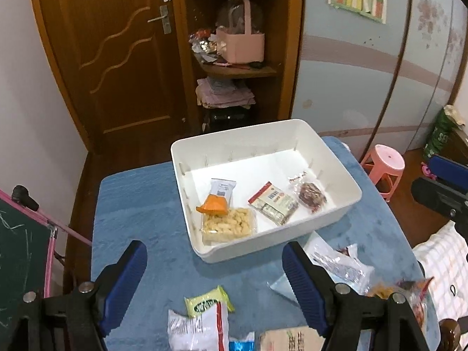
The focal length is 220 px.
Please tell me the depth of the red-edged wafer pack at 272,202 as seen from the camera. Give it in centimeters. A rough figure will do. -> Around 40 cm
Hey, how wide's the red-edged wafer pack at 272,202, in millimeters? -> Around 82 mm
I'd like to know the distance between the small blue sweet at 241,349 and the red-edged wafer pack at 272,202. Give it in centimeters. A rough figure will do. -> Around 27 cm
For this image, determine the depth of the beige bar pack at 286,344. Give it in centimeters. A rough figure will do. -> Around 24 cm
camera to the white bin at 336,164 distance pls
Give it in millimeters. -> Around 374 mm
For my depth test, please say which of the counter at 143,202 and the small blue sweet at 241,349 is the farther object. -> The counter
